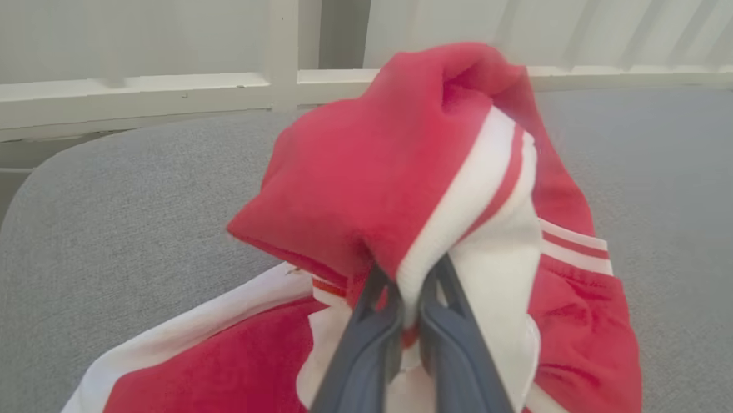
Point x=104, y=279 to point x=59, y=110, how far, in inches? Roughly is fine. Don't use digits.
Fifteen inches.
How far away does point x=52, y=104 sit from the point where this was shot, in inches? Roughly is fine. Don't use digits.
Twenty inches.
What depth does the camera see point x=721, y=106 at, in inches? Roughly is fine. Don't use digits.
Eighteen inches.
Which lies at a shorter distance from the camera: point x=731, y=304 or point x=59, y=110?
Point x=731, y=304.
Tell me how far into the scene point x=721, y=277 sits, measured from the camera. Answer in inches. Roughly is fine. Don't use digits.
Ten inches.
